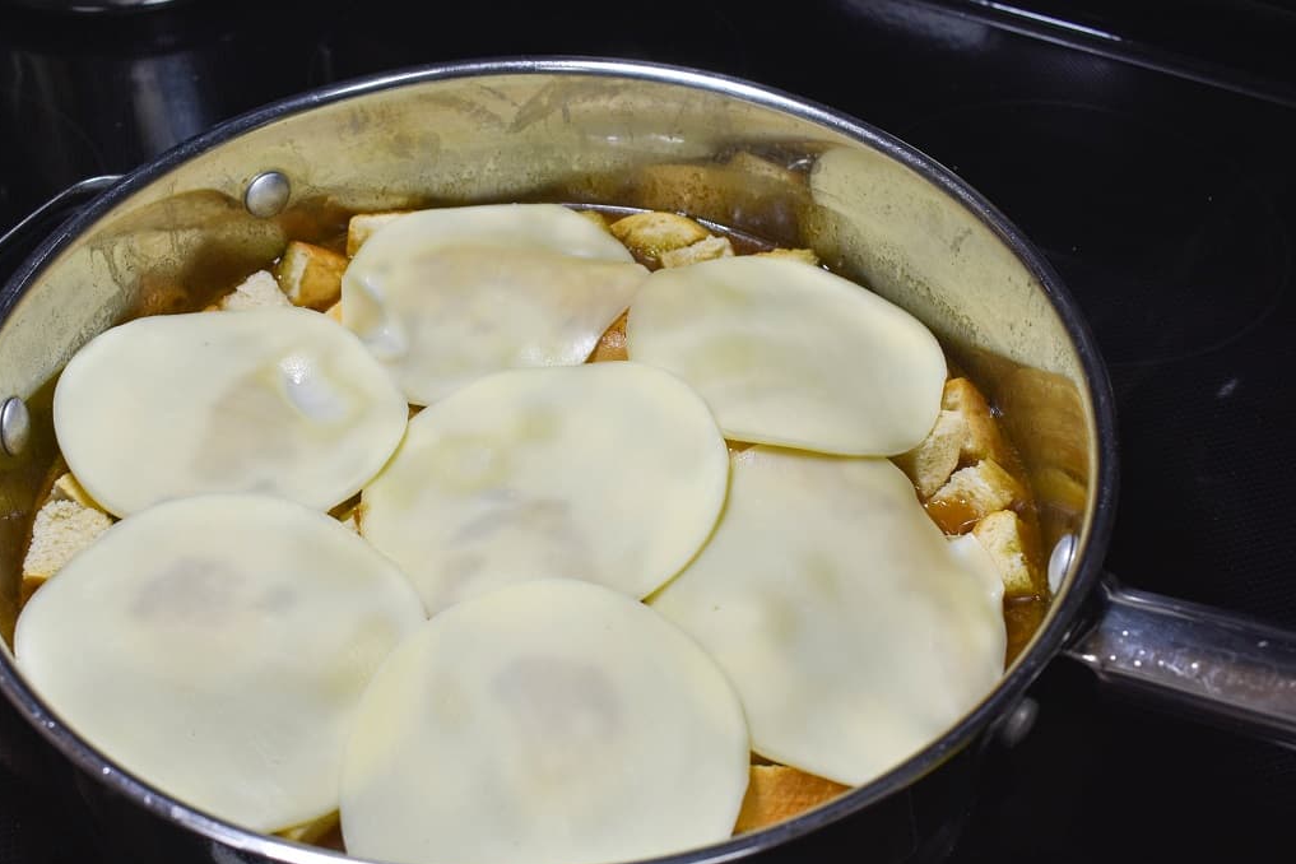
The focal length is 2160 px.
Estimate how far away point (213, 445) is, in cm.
54.8
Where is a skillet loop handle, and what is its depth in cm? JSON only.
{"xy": [13, 244], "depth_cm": 59.5}
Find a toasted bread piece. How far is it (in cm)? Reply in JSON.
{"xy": [781, 795], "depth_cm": 48.5}
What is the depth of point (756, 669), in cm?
49.9
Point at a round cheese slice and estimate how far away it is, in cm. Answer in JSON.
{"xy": [218, 650], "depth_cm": 49.7}
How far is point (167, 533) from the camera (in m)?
0.521
